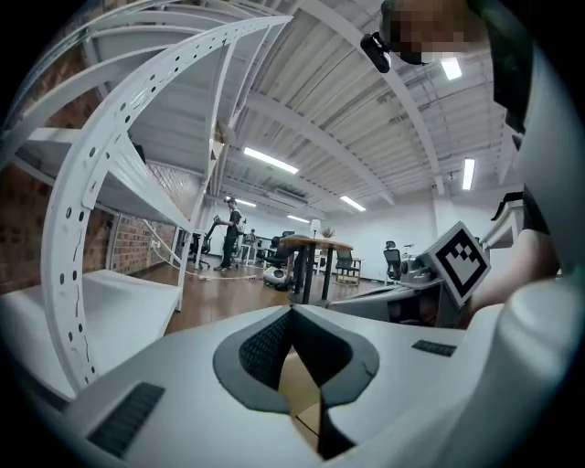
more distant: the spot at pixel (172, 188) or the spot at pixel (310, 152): the spot at pixel (310, 152)
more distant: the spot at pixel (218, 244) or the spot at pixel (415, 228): the spot at pixel (218, 244)
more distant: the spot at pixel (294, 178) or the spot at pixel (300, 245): the spot at pixel (294, 178)
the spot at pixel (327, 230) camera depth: 175cm
